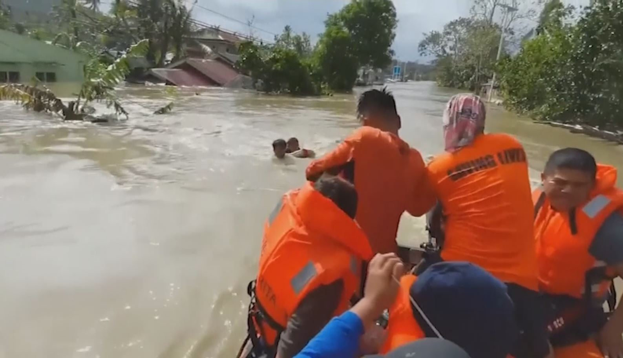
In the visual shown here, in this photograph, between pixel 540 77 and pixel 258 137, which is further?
pixel 540 77

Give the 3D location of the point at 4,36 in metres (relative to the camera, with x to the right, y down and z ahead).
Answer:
(-13.25, -6.15, 25.19)

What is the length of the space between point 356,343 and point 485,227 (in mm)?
901

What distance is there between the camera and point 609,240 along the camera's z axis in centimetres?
235

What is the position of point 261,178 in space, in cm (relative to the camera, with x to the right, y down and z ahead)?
(-72, 0, 839)

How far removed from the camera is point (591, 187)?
2420 mm

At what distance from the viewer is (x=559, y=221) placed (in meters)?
2.51

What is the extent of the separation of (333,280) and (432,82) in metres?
79.7

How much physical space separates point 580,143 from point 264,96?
15.9 meters

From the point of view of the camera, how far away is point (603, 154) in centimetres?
1217

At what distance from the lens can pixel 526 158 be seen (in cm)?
252

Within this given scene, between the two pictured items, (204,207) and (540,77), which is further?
(540,77)

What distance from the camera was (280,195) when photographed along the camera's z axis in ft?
24.2

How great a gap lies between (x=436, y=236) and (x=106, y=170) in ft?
21.8

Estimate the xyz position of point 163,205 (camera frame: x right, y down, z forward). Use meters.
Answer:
(-1.67, 0.30, 6.58)

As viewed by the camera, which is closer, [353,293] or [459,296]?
[459,296]

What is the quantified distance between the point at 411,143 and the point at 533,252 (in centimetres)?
1041

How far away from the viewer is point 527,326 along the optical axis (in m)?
2.22

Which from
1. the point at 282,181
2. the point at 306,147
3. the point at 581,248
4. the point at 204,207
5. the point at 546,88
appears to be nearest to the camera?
the point at 581,248

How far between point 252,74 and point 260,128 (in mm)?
16510

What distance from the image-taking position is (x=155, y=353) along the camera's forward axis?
349 centimetres

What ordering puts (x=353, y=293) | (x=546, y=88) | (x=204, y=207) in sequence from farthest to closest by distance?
(x=546, y=88)
(x=204, y=207)
(x=353, y=293)

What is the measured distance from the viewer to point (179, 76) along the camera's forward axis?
32.1 m
